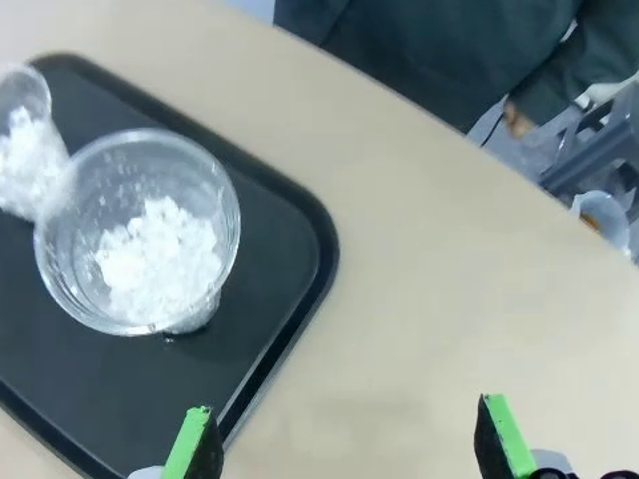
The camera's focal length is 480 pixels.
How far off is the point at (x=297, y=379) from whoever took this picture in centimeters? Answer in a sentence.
The camera is 32.8 cm from the point at (x=297, y=379).
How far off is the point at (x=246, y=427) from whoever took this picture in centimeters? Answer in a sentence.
The camera is 31.3 cm from the point at (x=246, y=427).
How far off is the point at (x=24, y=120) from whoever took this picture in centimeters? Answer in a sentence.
The camera is 29.4 cm from the point at (x=24, y=120).
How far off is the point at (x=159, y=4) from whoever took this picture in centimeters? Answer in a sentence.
The camera is 41.2 cm from the point at (x=159, y=4).
